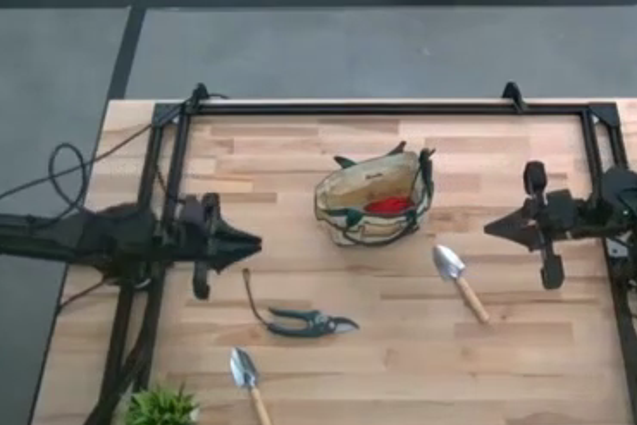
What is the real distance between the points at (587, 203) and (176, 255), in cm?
62.6
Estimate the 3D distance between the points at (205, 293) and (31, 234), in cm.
27.7
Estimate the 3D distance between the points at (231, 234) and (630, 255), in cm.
66.9
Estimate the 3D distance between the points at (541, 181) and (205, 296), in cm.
53.2
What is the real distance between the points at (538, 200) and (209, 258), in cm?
50.6
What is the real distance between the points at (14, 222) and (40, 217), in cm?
3.6
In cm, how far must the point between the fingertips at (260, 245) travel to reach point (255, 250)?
1.7
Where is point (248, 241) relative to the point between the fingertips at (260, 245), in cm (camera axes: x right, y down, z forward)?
-2.0, -0.6, 0.1
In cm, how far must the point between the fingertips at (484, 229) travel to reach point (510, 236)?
3.9
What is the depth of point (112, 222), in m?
0.763
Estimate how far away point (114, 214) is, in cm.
76.8
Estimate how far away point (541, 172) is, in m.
0.830
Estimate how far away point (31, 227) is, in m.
0.824
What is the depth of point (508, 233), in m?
0.819
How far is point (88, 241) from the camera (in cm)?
81.9
